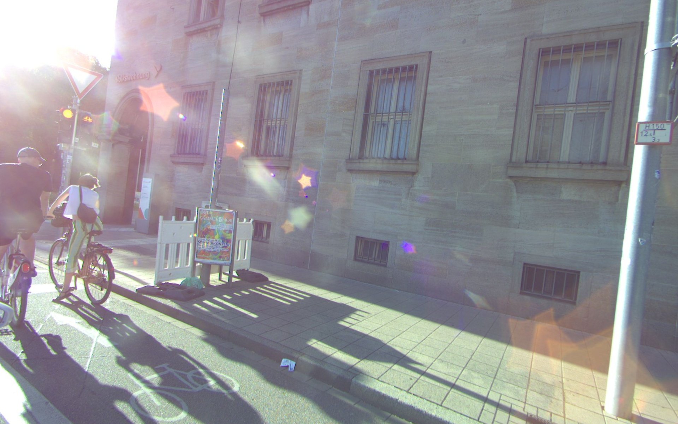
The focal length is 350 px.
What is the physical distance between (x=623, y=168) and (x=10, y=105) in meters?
43.3

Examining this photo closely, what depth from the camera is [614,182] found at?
540cm

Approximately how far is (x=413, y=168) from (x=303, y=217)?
2.97 m

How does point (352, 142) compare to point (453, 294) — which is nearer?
point (453, 294)

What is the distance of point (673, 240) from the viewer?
5009 millimetres

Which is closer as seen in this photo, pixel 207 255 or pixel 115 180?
pixel 207 255

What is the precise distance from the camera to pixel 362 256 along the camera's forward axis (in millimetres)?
7900

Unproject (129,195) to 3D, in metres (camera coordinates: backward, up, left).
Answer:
(-14.48, 1.04, 8.79)

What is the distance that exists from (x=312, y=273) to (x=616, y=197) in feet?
18.9

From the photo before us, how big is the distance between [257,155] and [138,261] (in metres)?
3.98

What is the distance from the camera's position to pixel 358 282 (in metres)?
7.53

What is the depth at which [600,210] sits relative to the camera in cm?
553

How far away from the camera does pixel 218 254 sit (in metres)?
5.79

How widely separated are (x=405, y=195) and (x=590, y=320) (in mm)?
3709

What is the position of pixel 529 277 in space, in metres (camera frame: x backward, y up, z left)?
(-6.13, -0.95, -3.33)

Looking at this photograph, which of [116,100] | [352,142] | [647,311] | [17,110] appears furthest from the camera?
[17,110]

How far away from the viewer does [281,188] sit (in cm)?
896

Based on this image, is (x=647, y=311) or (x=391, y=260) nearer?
(x=647, y=311)

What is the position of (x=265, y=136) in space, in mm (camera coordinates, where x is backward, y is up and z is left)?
(-9824, 2291, 2133)

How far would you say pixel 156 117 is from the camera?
12067 millimetres

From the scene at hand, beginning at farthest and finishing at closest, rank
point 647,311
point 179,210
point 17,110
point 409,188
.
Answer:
point 17,110, point 179,210, point 409,188, point 647,311

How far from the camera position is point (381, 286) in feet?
24.2

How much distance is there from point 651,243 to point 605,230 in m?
2.84
